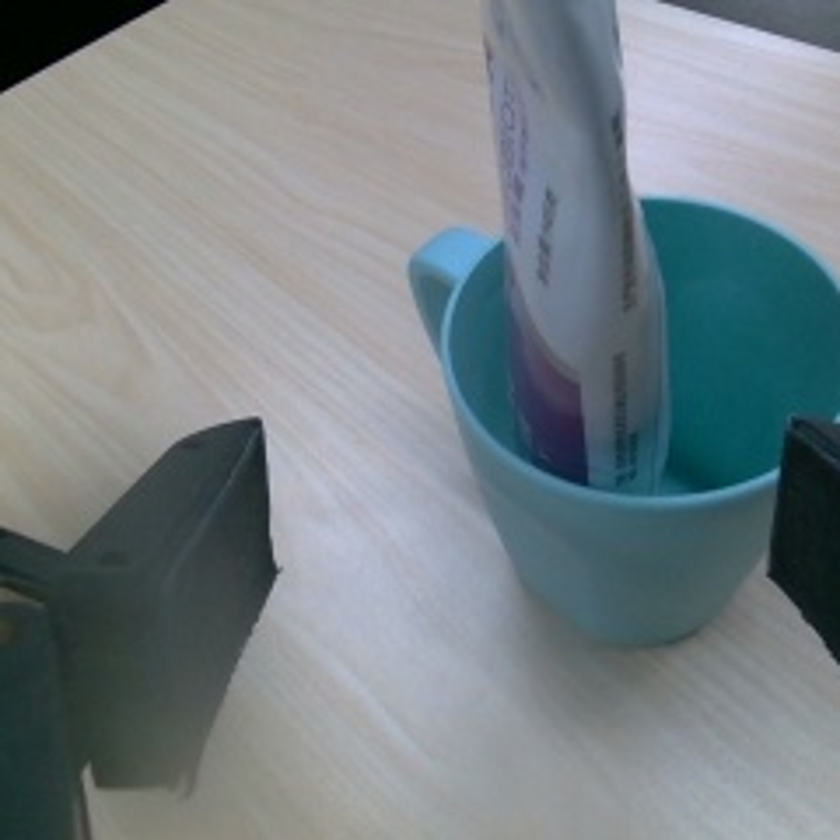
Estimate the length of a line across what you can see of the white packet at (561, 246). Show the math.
Actual size ≈ 2.0 cm
Endpoints: (508, 251), (648, 240)
Size in the image = √((648 - 508)² + (251 - 240)²) = 140 px
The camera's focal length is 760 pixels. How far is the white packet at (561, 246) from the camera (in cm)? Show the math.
Depth = focal length · actual size / size in the image = 760 · 2.0 / 140 = 10.9 cm
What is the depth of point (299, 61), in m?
0.451
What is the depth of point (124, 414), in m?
0.306
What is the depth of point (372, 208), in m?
0.361
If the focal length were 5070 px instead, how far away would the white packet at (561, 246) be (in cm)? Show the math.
Depth = focal length · actual size / size in the image = 5070 · 2.0 / 140 = 72.4 cm
